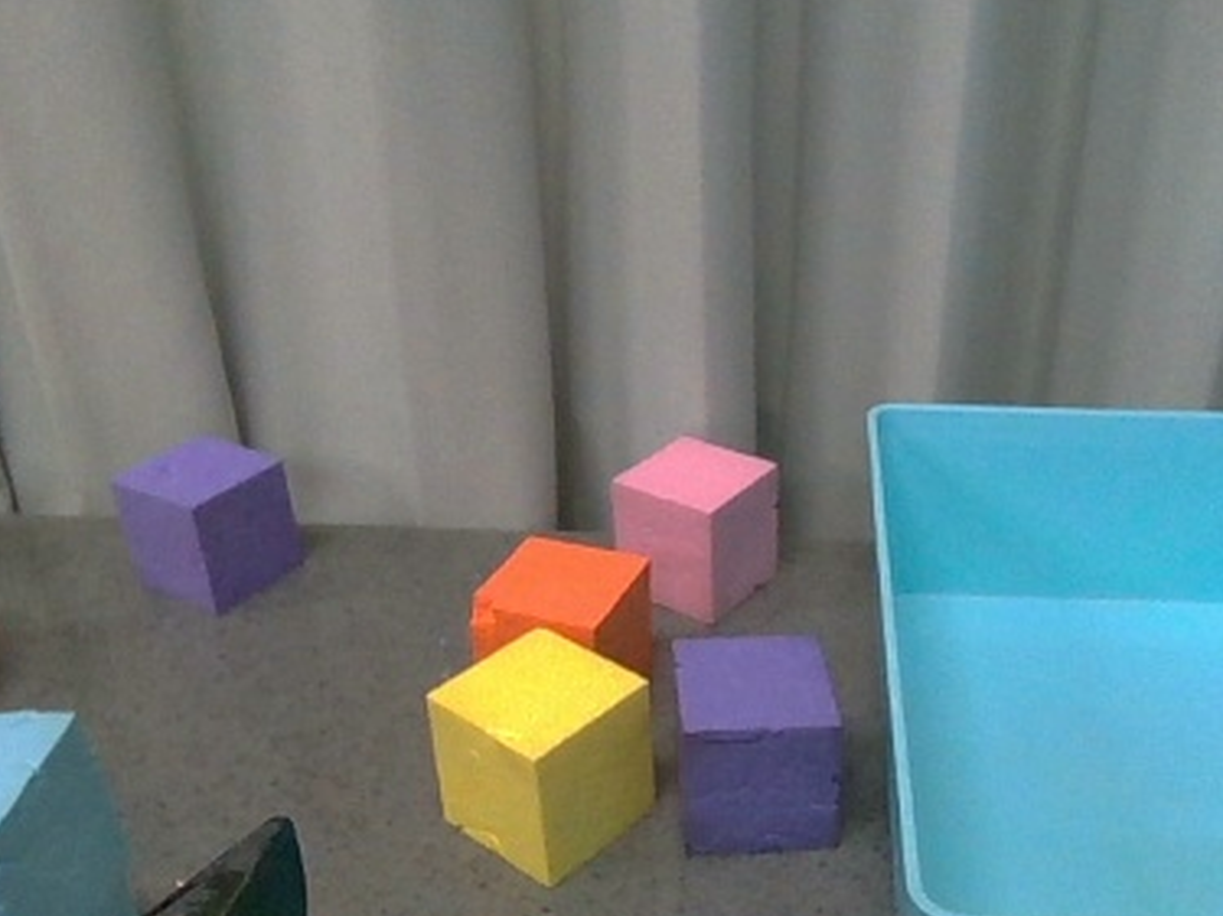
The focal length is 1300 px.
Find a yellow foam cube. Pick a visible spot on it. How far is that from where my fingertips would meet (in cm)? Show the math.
Where the fingertips would meet: pixel (808, 855), depth ≈ 10.0 cm
Yellow foam cube: pixel (543, 735), depth ≈ 45.2 cm
Ahead = object depth - fingertip depth = 45.2 - 10.0 = 35.2 cm
Right of the fingertips ≈ -6.5 cm
Down from the fingertips ≈ 3.7 cm
Total distance = √(ahead² + right² + down²) = √(35.2² + (-6.5)² + 3.7²) = 36.0 cm
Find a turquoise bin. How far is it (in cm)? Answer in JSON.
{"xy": [1201, 647], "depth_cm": 60.8}
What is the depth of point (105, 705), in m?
0.577
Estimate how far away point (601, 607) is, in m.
0.526
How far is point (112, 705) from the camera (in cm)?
57.7
